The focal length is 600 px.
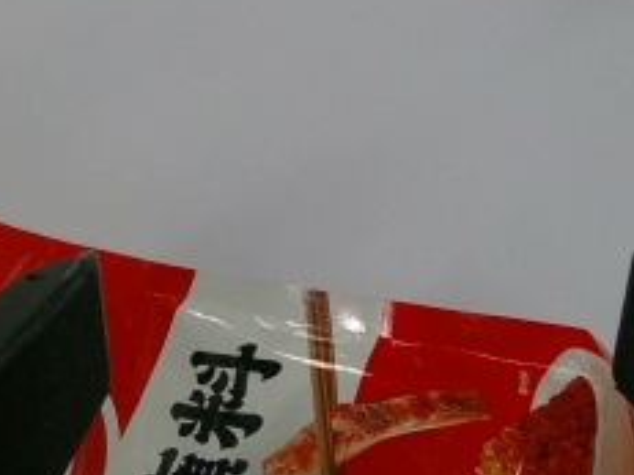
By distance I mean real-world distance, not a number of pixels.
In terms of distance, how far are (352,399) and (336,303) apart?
0.029 metres

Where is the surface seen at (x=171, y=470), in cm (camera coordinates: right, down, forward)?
(-3.5, 5.6, 14.1)

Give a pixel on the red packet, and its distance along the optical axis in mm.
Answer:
[319, 465], 133 mm

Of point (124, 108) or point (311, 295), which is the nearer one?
point (311, 295)

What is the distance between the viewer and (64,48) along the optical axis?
267 mm

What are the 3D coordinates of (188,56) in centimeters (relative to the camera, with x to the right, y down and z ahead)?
(-5.5, -7.7, 25.4)

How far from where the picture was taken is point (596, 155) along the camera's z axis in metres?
0.199

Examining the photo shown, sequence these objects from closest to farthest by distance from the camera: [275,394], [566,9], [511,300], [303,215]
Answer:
1. [275,394]
2. [511,300]
3. [303,215]
4. [566,9]

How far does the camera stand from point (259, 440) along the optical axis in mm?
140

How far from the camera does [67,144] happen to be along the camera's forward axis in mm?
228

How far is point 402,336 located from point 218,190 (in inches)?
3.47

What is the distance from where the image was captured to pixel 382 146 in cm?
21.1

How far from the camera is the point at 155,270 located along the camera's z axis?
18.0 cm

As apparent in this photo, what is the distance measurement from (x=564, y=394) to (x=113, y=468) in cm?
10.9

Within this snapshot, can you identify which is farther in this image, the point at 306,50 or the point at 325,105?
the point at 306,50

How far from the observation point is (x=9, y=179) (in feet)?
0.718

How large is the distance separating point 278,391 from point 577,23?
193 mm

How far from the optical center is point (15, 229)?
189 mm
